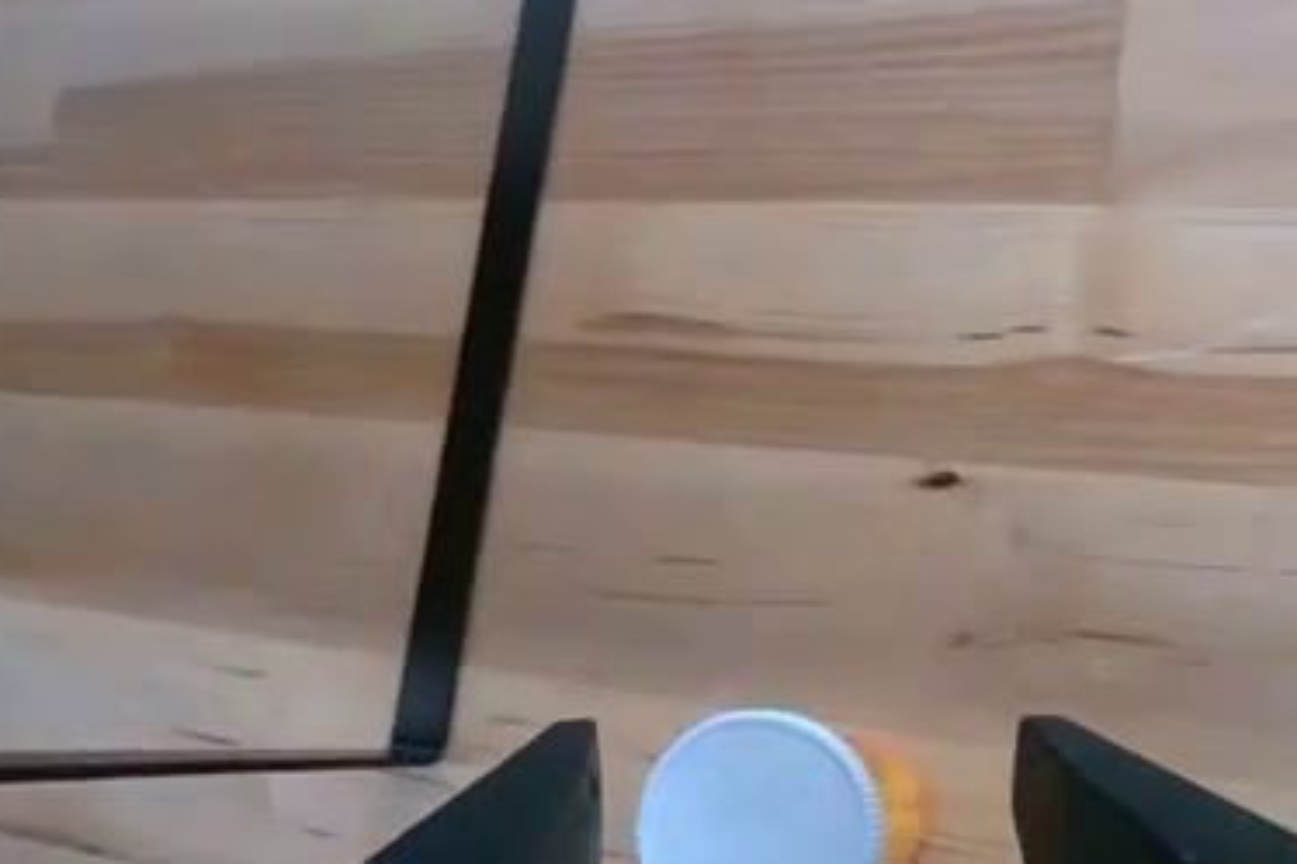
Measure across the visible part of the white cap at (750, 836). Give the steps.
Actual span ≈ 2.6 cm
Opposite edges: (636, 836), (886, 836)
Span in pixels = 886 − 636 = 250 px
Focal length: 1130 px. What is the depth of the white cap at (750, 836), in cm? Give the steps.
Depth = focal length × actual span ÷ span in pixels = 1130 × 2.6 ÷ 250 = 11.8 cm
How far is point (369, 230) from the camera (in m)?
0.22
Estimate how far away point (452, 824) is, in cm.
8.1
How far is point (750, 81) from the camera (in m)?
0.20
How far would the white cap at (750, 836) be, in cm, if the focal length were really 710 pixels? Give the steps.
Depth = focal length × actual span ÷ span in pixels = 710 × 2.6 ÷ 250 = 7.4 cm
